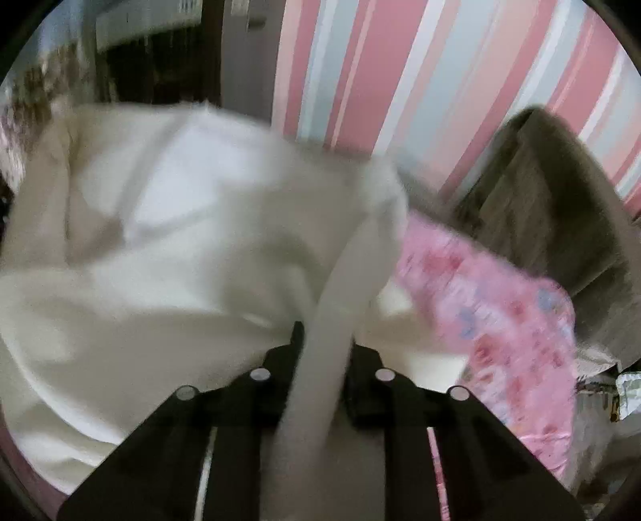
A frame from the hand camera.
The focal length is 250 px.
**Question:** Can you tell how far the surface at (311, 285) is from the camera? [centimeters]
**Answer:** About 14.2 cm

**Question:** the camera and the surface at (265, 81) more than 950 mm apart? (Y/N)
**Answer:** N

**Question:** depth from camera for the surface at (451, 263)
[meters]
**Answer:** About 0.235 m

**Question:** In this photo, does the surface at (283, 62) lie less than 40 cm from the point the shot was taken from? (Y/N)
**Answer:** N

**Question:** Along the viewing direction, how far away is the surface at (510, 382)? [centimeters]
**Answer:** About 16.8 cm

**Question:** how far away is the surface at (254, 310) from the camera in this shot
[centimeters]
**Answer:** About 13.2 cm

